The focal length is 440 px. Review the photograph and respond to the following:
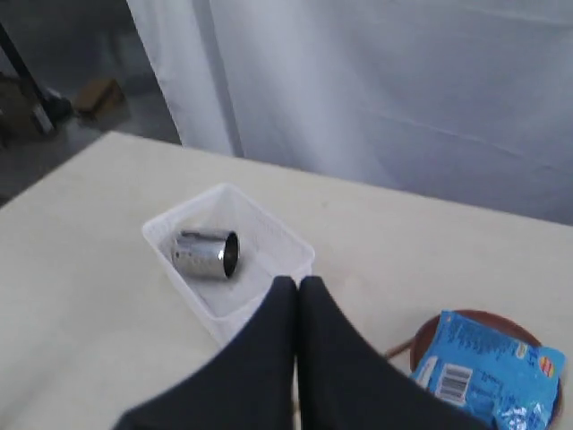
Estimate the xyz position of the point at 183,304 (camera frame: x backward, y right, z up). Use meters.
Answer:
(-0.611, -0.141, -0.148)

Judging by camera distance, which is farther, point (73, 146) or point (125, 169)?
point (73, 146)

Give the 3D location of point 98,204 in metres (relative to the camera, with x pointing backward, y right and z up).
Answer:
(-0.823, -0.349, -0.014)

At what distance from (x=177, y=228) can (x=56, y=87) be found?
127.91 inches

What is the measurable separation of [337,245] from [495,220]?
0.792 feet

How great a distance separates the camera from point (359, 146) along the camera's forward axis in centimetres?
108.5

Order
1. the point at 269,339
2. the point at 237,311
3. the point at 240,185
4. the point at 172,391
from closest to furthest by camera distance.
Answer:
the point at 172,391
the point at 269,339
the point at 237,311
the point at 240,185

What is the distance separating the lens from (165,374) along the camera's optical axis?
1.741ft

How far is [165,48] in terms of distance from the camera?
1110 mm

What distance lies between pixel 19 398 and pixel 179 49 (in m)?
0.811

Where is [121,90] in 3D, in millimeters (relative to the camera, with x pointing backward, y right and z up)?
(-3149, -1169, 759)

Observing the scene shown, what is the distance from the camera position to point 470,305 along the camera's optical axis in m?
0.557

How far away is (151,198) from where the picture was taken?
818mm

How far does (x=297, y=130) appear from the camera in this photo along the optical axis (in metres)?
1.069

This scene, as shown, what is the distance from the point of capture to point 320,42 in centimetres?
94.9

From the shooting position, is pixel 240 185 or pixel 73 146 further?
pixel 73 146

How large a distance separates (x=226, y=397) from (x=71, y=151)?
112.78 inches

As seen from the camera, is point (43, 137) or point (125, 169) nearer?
point (125, 169)

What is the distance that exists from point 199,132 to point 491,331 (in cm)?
91.4

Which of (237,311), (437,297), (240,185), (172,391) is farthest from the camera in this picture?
(240,185)

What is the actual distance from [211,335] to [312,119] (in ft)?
2.068

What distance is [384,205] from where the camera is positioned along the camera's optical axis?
72.8 centimetres

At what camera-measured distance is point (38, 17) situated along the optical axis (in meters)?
4.849
